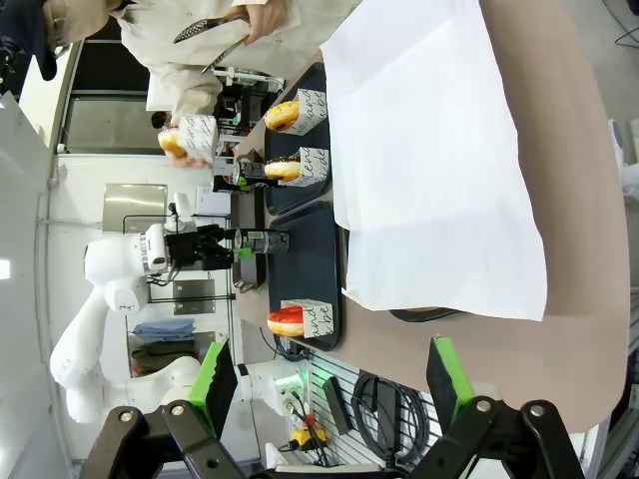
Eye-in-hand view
the surface at 112,365 observed depth	3.40 metres
sensor-to-surface at 562,440 distance	0.07 metres
the surface at 55,204 vs the surface at 521,303 farther	the surface at 55,204
the surface at 55,204 → the surface at 112,365 length	1.94 metres
